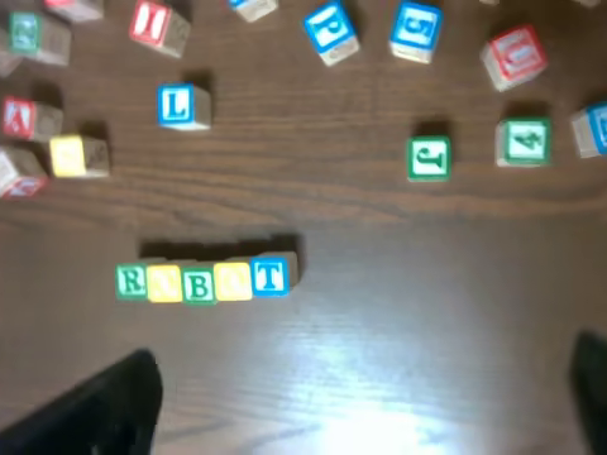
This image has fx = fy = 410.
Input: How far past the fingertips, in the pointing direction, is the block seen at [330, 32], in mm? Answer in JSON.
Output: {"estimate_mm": 259}
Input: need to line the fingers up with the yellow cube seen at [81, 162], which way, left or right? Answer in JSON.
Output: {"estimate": "left"}
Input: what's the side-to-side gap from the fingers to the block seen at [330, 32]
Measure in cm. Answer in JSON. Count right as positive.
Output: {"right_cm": -1.9}
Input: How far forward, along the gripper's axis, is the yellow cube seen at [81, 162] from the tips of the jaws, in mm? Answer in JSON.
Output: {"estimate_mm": 258}
